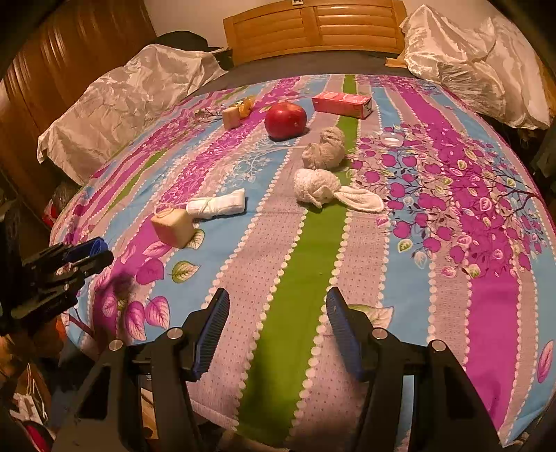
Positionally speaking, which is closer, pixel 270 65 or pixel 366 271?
pixel 366 271

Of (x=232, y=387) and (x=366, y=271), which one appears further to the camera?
(x=366, y=271)

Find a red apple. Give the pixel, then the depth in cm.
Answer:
(286, 120), 33.6 cm

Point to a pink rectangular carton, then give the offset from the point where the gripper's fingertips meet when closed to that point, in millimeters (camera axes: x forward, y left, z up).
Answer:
[342,104], offset (251, -139, 321)

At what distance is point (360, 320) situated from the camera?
0.084 meters

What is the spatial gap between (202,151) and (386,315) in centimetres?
43.1

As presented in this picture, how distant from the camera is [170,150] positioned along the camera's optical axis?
47.6 cm

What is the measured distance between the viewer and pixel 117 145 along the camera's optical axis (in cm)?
95.0

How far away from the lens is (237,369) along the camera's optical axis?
14.6 cm

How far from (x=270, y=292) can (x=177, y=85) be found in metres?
1.687

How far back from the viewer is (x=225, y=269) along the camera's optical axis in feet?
0.696

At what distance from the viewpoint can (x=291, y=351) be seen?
0.149 m

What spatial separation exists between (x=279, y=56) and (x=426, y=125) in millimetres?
1536

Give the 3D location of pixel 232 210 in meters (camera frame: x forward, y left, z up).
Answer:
(0.259, 0.056, 0.032)

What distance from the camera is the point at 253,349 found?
0.155 m

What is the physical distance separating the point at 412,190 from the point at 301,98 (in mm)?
457

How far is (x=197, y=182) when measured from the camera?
32.8 cm

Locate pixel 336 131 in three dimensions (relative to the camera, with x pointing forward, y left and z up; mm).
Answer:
(245, -77, 136)

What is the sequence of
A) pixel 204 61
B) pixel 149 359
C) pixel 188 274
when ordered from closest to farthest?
pixel 149 359, pixel 188 274, pixel 204 61
